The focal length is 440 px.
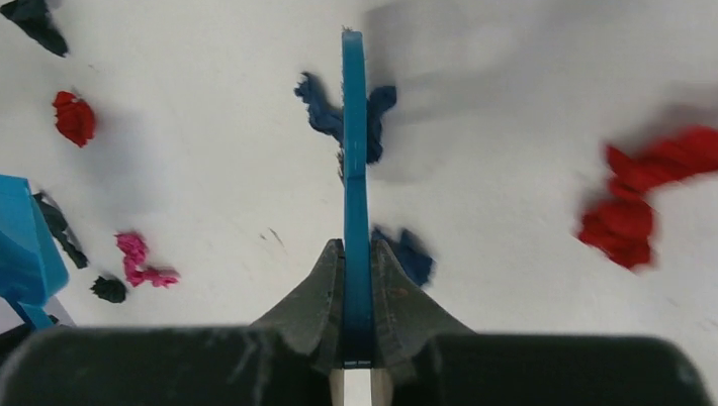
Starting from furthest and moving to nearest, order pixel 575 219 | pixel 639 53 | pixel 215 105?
pixel 215 105 → pixel 575 219 → pixel 639 53

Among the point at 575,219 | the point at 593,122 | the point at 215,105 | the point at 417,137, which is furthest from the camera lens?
the point at 215,105

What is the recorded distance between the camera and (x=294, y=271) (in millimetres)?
371

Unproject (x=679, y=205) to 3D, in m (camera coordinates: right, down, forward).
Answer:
(0.148, 0.001, 0.200)

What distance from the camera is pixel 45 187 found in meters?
0.542

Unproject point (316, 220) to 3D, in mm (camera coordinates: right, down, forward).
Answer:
(-33, 12, 326)

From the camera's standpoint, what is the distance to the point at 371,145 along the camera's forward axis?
0.267 meters

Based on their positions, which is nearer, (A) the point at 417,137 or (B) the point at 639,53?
(B) the point at 639,53

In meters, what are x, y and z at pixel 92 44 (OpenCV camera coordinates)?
(-0.219, -0.130, 0.351)

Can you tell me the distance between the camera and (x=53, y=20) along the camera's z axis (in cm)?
36.1

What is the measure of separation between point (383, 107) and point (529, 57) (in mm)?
83

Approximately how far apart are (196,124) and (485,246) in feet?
0.765

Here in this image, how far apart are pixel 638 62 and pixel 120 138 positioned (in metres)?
0.404

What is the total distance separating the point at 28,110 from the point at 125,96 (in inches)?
7.28

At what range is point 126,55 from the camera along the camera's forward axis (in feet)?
1.106

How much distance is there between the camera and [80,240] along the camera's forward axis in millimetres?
571

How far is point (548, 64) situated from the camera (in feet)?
0.646

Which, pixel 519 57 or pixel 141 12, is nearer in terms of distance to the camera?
pixel 519 57

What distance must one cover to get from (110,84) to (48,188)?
10.28 inches

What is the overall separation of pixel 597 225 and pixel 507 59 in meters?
0.091

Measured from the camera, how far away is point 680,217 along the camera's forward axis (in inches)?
7.96

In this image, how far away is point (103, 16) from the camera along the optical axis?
328 mm

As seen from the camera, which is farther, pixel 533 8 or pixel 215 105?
pixel 215 105
